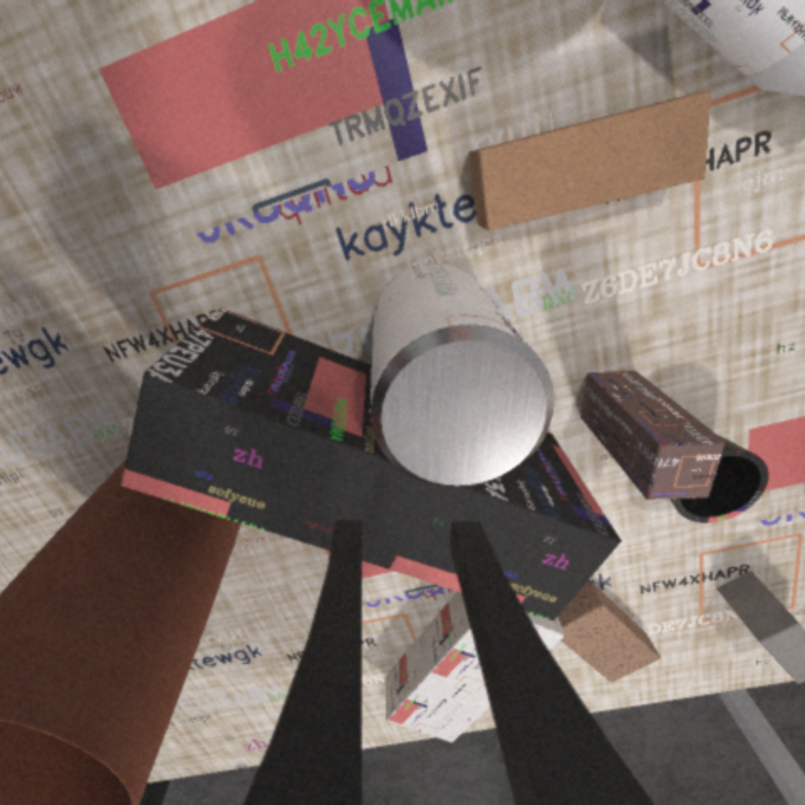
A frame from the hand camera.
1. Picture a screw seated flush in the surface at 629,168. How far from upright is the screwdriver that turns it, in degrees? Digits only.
0
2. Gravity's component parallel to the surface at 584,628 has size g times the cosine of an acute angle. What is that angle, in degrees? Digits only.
89
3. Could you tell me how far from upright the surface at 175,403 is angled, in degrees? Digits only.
90
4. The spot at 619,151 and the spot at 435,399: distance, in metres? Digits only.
0.151
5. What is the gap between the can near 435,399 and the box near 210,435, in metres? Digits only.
0.006
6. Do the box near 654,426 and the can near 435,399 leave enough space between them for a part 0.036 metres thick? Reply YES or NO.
YES
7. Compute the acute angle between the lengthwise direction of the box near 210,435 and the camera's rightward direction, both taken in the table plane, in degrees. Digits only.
24
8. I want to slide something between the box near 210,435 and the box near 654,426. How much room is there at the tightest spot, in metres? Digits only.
0.020
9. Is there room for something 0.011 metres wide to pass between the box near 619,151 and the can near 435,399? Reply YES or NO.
YES
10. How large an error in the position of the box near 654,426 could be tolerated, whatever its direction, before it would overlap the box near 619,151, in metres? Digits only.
0.100
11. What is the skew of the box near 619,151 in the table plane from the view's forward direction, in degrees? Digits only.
84
